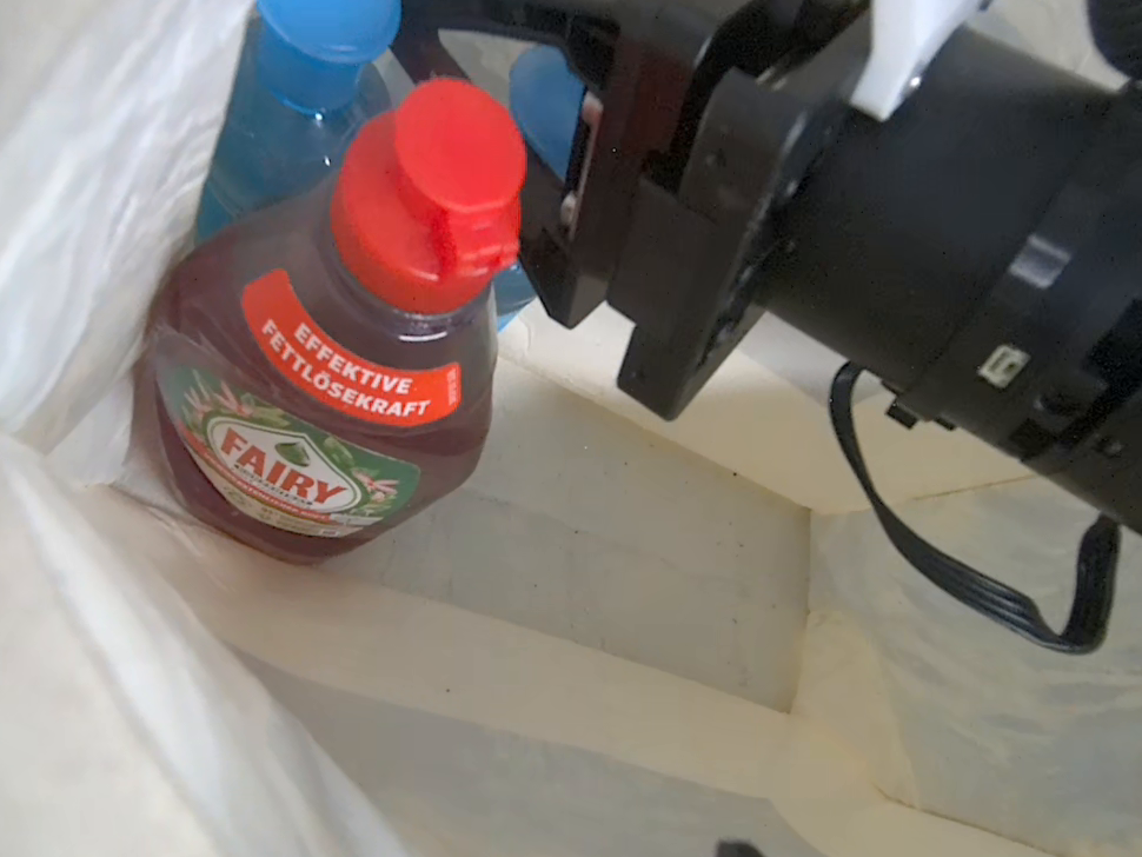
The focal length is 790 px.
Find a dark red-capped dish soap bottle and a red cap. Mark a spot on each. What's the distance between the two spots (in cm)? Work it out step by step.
Dark red-capped dish soap bottle: pixel (320, 345), depth ~ 14.5 cm
Red cap: pixel (431, 173), depth ~ 11.3 cm
Gap across the image ~ 3.0 cm
Depth gap = 14.5 - 11.3 = 3.2 cm
Distance = sqrt(gap across the image**2 + depth gap**2) = sqrt(3.0**2 + 3.2**2) = 4.4 cm
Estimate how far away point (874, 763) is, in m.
0.316
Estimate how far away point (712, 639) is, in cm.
35.2
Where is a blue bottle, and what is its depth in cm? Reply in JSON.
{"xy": [305, 91], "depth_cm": 17.3}
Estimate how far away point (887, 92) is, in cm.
12.5
